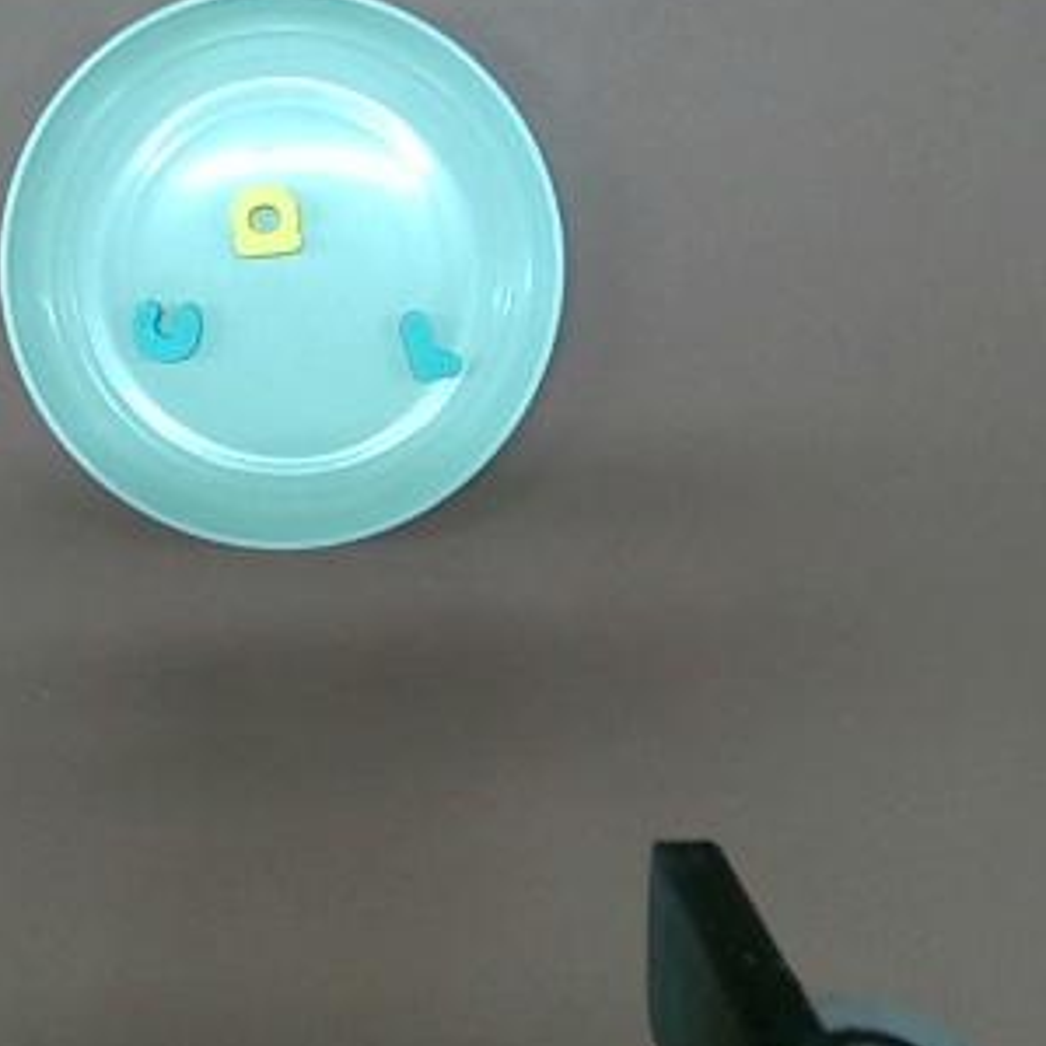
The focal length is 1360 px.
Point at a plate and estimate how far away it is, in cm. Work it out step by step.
Pixel: (285, 222)
Edges: (1, 265), (561, 265)
Size in pixels = 561 - 1 = 560 px
Physical size ≈ 19.7 cm
Depth = focal length * physical size / size in pixels = 1360 * 19.7 / 560 = 47.8 cm
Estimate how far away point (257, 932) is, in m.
0.520
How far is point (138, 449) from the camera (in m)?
0.490
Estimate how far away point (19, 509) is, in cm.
50.8
